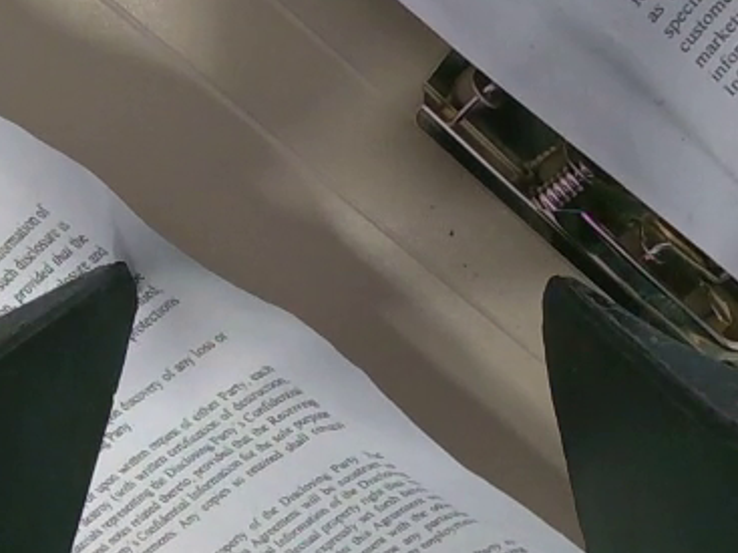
Prompt: How far apart are the fingertips and the paper sheet seen at [276, 523], in inches? Tell me briefly.
Response: 3.2 in.

Prompt: Estimate the distance between the fingertips and the small shiny metal clip seen at [630, 252]. (in inches) Tell me briefly.
Response: It measures 2.4 in.

